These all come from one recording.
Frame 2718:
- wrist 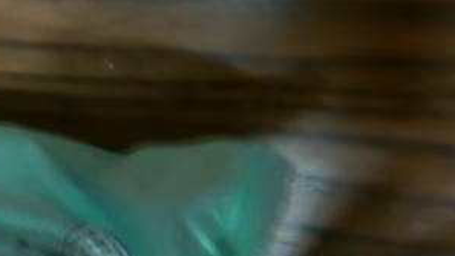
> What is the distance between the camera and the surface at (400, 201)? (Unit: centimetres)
Around 9.3 cm
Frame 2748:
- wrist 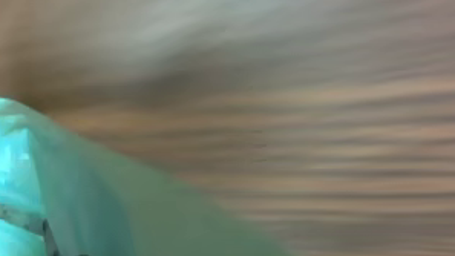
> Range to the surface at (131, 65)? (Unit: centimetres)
Around 19.8 cm
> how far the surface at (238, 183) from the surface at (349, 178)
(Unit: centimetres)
Around 4.3 cm
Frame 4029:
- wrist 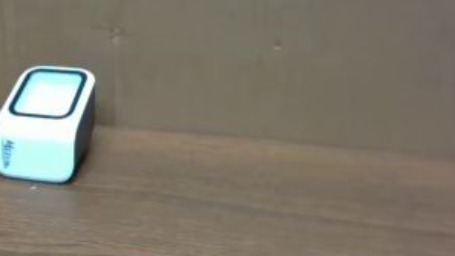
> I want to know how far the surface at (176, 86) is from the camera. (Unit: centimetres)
Around 61.8 cm
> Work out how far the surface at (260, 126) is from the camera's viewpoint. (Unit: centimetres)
Around 63.2 cm
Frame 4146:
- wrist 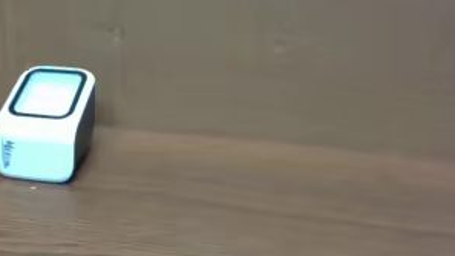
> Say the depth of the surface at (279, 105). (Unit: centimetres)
Around 62.1 cm
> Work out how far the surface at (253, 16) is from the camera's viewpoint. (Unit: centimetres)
Around 58.5 cm
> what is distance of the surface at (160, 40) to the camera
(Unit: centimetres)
Around 59.8 cm
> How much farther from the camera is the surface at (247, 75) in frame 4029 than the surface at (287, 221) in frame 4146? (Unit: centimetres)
14.1 cm
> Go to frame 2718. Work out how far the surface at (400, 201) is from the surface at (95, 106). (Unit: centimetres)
Around 5.7 cm
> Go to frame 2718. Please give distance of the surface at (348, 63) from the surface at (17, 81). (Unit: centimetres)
Around 6.0 cm
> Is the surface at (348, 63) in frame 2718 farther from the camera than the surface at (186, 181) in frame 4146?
Nope
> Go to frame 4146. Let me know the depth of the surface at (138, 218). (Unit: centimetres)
Around 44.7 cm
